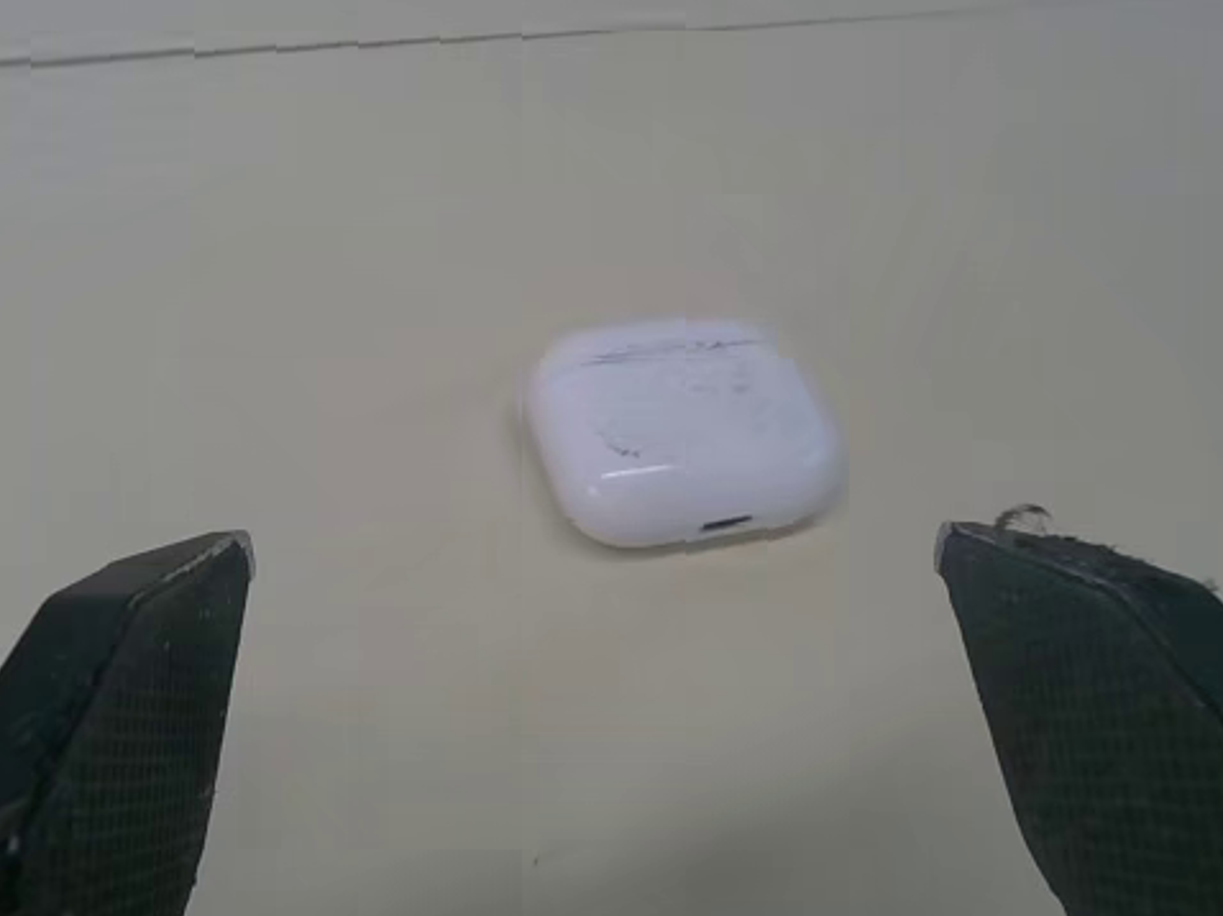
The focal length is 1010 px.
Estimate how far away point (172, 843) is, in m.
0.077
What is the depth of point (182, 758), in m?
0.079
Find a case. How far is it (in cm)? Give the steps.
Pixel: (686, 436)
Endpoints: (539, 451), (827, 410)
Size in pixels = sqrt((827 - 539)**2 + (451 - 410)**2) = 291 px
Real size ~ 4.8 cm
Depth = focal length * real size / size in pixels = 1010 * 4.8 / 291 = 16.7 cm
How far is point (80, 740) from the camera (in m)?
0.064
